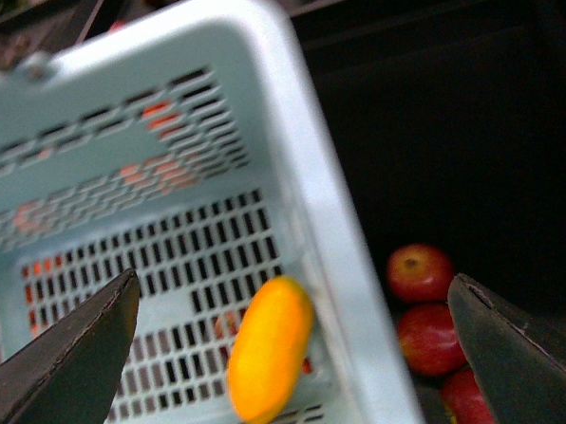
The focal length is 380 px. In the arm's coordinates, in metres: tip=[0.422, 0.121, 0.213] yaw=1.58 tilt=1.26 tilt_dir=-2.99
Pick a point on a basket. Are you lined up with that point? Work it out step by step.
Basket: at (165, 151)
Going straight down, the gripper lands at: (353, 368)
Gap right in the picture ≈ -0.113 m
Gap up in the picture ≈ 0.161 m
Picture right, in the arm's axes = (cos(yaw), sin(yaw)) = (cos(1.58), sin(1.58)) = (-0.009, 1.000)
Picture up, in the arm's axes = (-sin(yaw), cos(yaw)) = (-1.000, -0.009)
Move = gap right × picture right + gap up × picture up = -0.113 × (-0.009, 1.000) + 0.161 × (-1.000, -0.009) = (-0.160, -0.114) m
New position = tip + move = (0.422, 0.121) + (-0.160, -0.114) = (0.262, 0.007) m
Distance to move = √((-0.160)² + (-0.114)²) = 0.196 m
Lined up (within 0.02 m)? 0.196 ≥ 0.02, so no
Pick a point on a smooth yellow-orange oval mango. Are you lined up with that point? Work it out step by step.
Smooth yellow-orange oval mango: at (265, 362)
Going straight down, the gripper lands at: (353, 368)
Gap right in the picture ≈ -0.084 m
Gap up in the picture ≈ 0.044 m
Picture right, in the arm's axes = (cos(yaw), sin(yaw)) = (cos(1.58), sin(1.58)) = (-0.009, 1.000)
Picture up, in the arm's axes = (-sin(yaw), cos(yaw)) = (-1.000, -0.009)
Move = gap right × picture right + gap up × picture up = -0.084 × (-0.009, 1.000) + 0.044 × (-1.000, -0.009) = (-0.043, -0.084) m
New position = tip + move = (0.422, 0.121) + (-0.043, -0.084) = (0.379, 0.037) m
Distance to move = √((-0.043)² + (-0.084)²) = 0.094 m
Lined up (within 0.02 m)? 0.094 ≥ 0.02, so no
